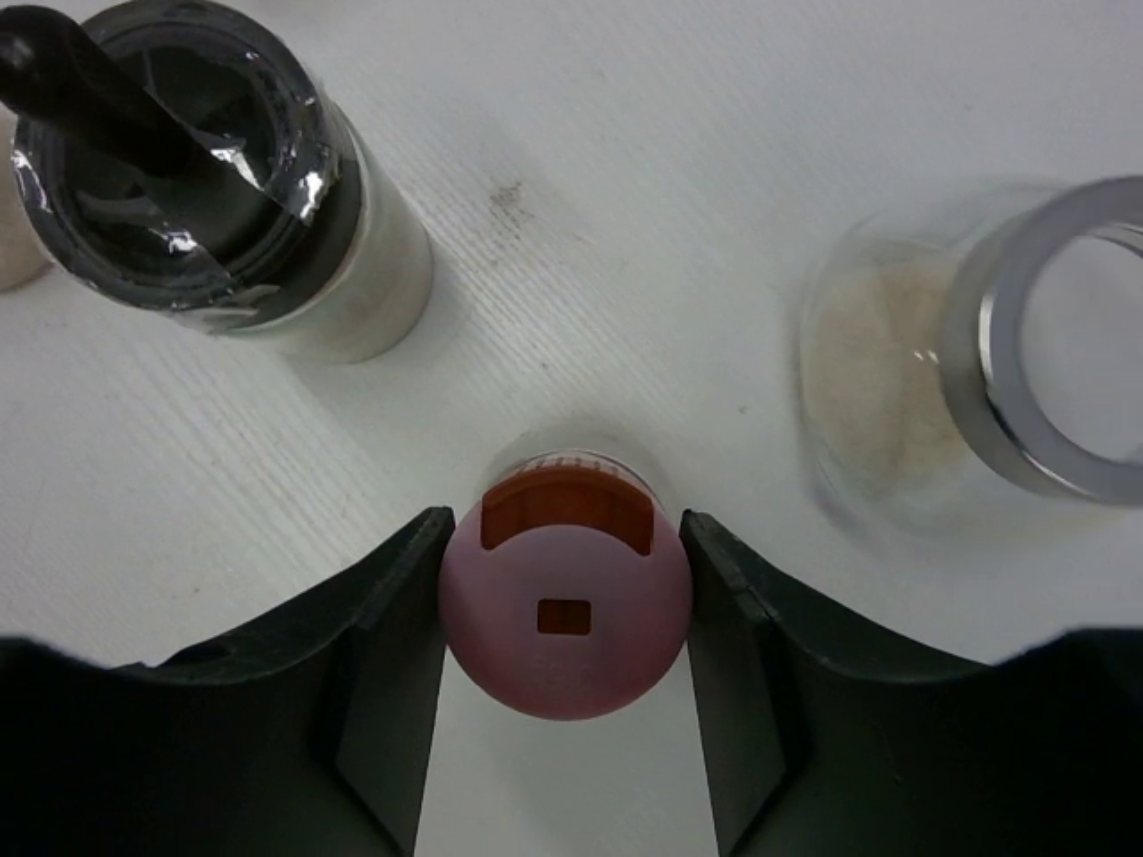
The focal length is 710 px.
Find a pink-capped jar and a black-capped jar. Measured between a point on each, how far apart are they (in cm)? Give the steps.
Pink-capped jar: at (567, 625), depth ≈ 12.1 cm
Black-capped jar: at (195, 163), depth ≈ 13.0 cm
Difference in the image plane ≈ 10.8 cm
Depth difference = 13.0 - 12.1 = 0.9 cm
Straight-line distance = sqrt(difference in the image plane^2 + depth difference^2) = sqrt(10.8^2 + 0.9^2) = 10.8 cm
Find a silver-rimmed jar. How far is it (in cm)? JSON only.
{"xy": [893, 384], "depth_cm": 24.5}
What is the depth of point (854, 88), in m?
0.245
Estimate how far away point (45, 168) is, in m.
0.134
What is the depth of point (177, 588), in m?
0.242
